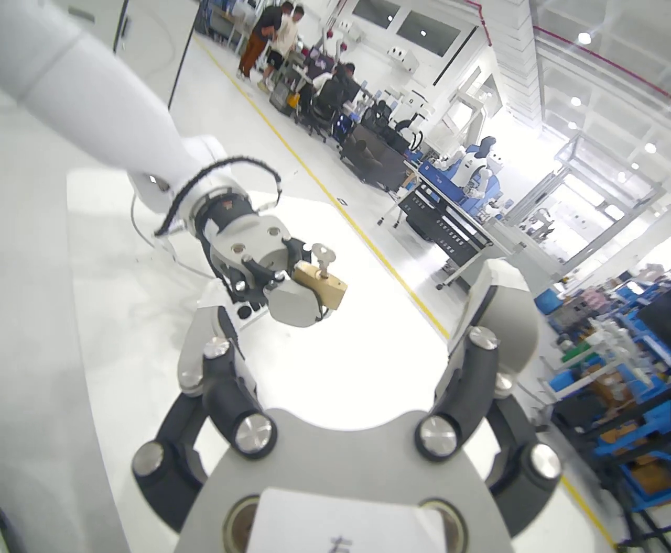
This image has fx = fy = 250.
the spot at (370, 395) depth from viewpoint	0.37 metres
the spot at (539, 197) or the spot at (335, 92) in front	the spot at (539, 197)
farther item, the spot at (376, 196) vs the spot at (215, 105)	the spot at (376, 196)
the spot at (128, 164) depth	0.23 metres
range to the spot at (305, 178)	2.88 metres
the spot at (335, 92) to the spot at (128, 164) straight line	4.70 metres
